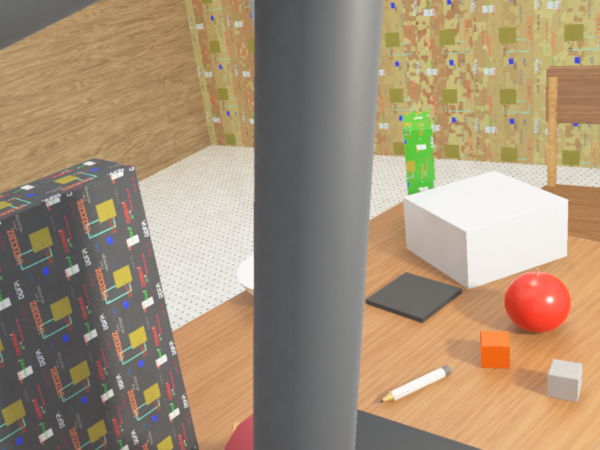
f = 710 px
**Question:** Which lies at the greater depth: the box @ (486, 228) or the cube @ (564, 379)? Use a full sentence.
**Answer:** Between the box @ (486, 228) and the cube @ (564, 379), the greater distance from the camera belongs to the box.

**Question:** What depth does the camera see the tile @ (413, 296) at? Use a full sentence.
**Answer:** In this image, the depth of the tile @ (413, 296) is roughly 91 cm.

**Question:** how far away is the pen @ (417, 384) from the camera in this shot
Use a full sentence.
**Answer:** The z-distance from the camera to the pen @ (417, 384) is 74 cm.

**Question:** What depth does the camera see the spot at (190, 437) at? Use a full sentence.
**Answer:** Looking through the camera, the spot at (190, 437) is about 64 cm away.

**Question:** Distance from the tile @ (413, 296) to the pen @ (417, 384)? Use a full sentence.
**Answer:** The actual distance between the pen @ (417, 384) and the tile @ (413, 296) is close to 19 cm.

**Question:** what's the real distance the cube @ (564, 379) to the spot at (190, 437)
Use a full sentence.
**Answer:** distance from the cube @ (564, 379) to the spot at (190, 437) is roughly 36 cm

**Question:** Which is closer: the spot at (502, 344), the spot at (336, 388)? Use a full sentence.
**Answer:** For the spot at (502, 344) versus the spot at (336, 388), closer to the camera is the spot at (336, 388).

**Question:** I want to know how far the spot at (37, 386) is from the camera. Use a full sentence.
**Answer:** The image puts the spot at (37, 386) at a depth of 51 cm.

